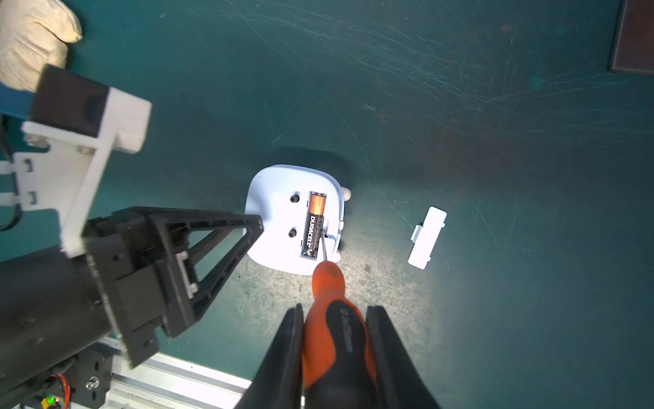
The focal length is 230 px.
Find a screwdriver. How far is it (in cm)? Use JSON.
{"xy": [339, 371], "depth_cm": 6.2}
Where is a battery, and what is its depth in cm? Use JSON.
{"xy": [316, 198], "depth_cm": 20.5}
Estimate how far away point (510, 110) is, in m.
0.217
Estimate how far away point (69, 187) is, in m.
0.120
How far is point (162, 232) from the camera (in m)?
0.133
